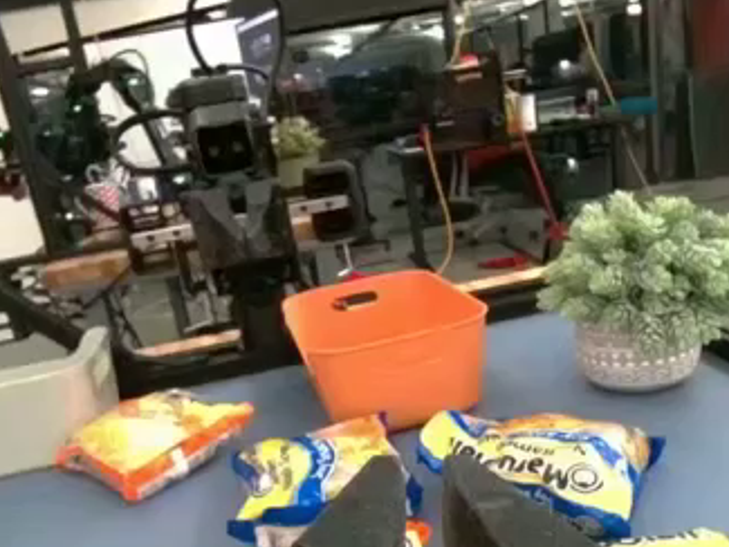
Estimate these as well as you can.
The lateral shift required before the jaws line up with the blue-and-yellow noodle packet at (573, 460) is 10.2 cm to the right.
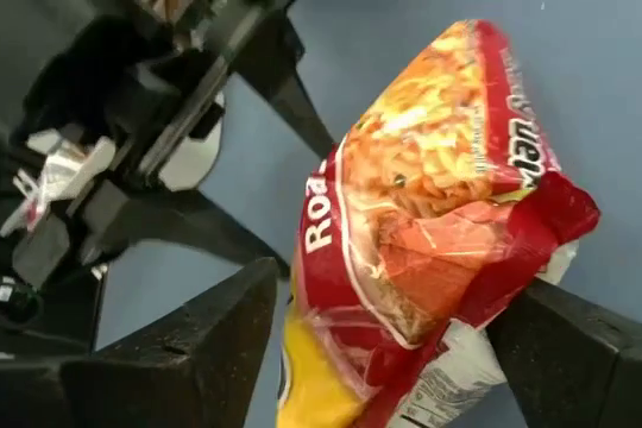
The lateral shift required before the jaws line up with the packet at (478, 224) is 1.6 cm to the right.
